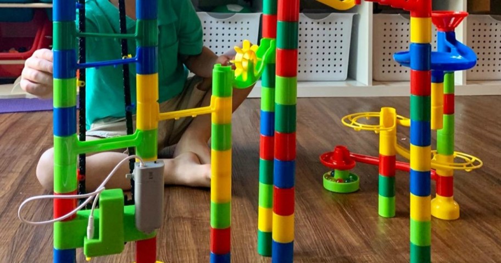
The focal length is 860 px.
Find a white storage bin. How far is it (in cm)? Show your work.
Location: (324, 46)
Edges: (318, 80), (329, 13)
Apparent size = sqrt((329 - 318)**2 + (80 - 13)**2) = 68 px
Physical size ~ 25.0 cm
Distance from the camera = focal length * physical size / apparent size = 860 * 25.0 / 68 = 316.2 cm
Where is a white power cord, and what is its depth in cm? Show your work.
Location: (77, 196)
Edges: (24, 222), (145, 164)
Apparent size = sqrt((145 - 24)**2 + (222 - 164)**2) = 134 px
Physical size ~ 19.2 cm
Distance from the camera = focal length * physical size / apparent size = 860 * 19.2 / 134 = 123.2 cm
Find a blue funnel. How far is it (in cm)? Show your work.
Location: (445, 55)
Edges: (393, 56), (476, 54)
Apparent size = sqrt((476 - 393)**2 + (56 - 54)**2) = 83 px
Physical size ~ 14.5 cm
Distance from the camera = focal length * physical size / apparent size = 860 * 14.5 / 83 = 150.2 cm
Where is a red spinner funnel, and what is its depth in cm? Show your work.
Location: (447, 20)
Edges: (432, 21), (467, 15)
Apparent size = sqrt((467 - 432)**2 + (21 - 15)**2) = 36 px
Physical size ~ 6.5 cm
Distance from the camera = focal length * physical size / apparent size = 860 * 6.5 / 36 = 155.3 cm
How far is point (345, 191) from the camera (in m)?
1.77
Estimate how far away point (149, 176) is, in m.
1.23
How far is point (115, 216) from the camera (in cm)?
123.1
